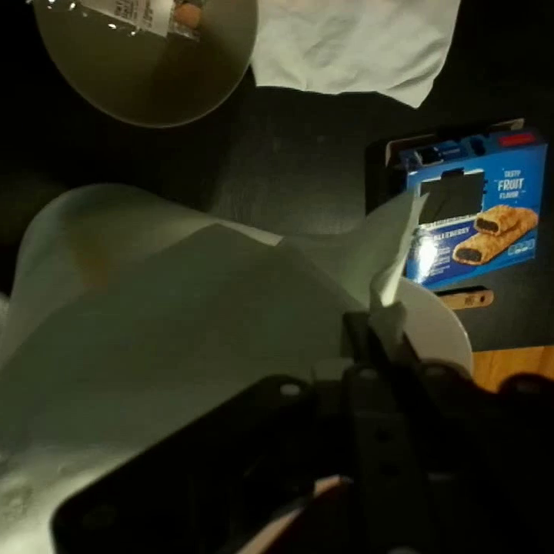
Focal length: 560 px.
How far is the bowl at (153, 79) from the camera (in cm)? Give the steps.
Physical size ≈ 14.6 cm
Opposite edges: (55, 63), (248, 63)
Size in the image = 248 - 55 = 193 px
Distance from the camera = focal length × physical size / size in the image = 560 × 14.6 / 193 = 42.4 cm
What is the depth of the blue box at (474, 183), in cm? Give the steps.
Physical size ≈ 16.8 cm
Opposite edges: (472, 135), (479, 274)
Size in the image = √((479 - 472)² + (274 - 135)²) = 139 px
Distance from the camera = focal length × physical size / size in the image = 560 × 16.8 / 139 = 67.7 cm
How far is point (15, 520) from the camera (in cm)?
16.4
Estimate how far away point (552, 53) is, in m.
0.539
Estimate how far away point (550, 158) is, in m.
0.726
